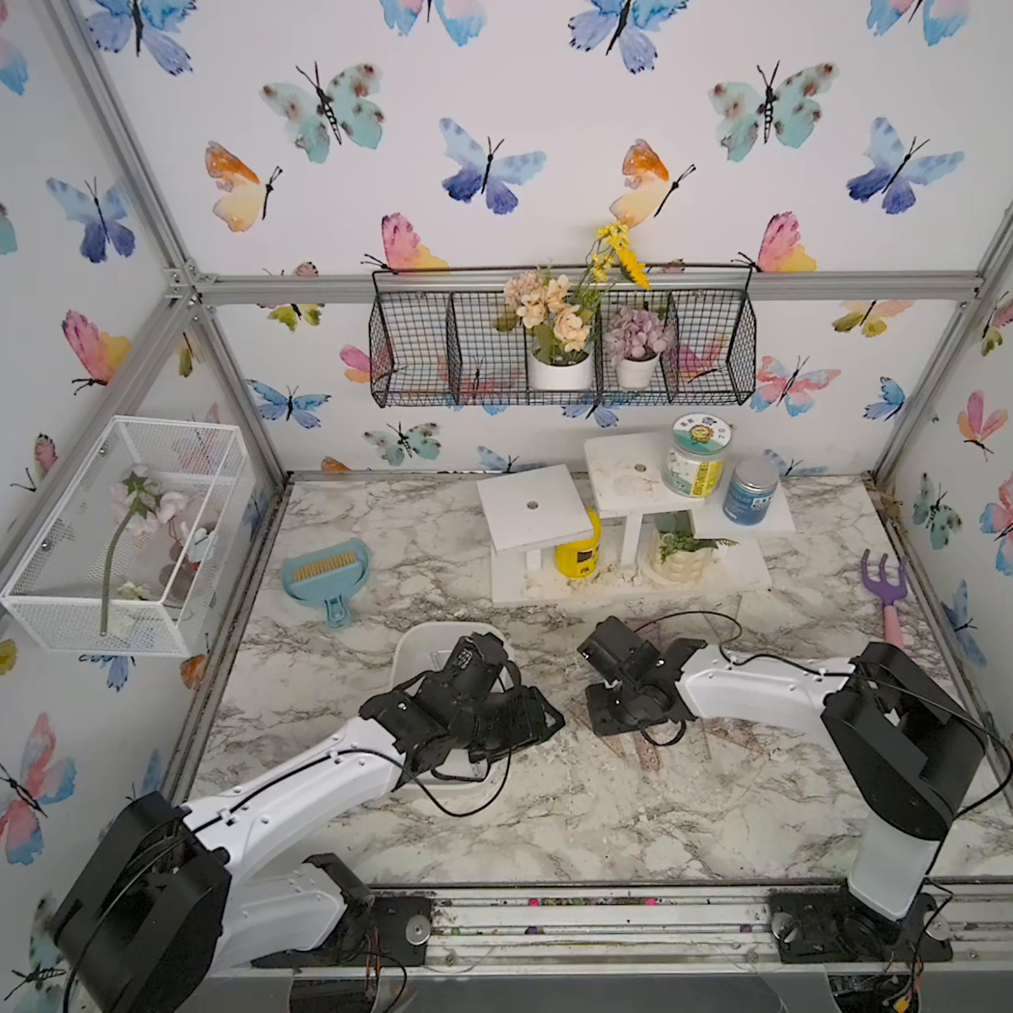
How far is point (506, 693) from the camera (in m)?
0.76
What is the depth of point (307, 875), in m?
0.63
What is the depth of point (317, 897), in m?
0.61
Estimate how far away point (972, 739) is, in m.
0.50
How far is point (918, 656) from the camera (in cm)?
99.2
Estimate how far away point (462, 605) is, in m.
1.05
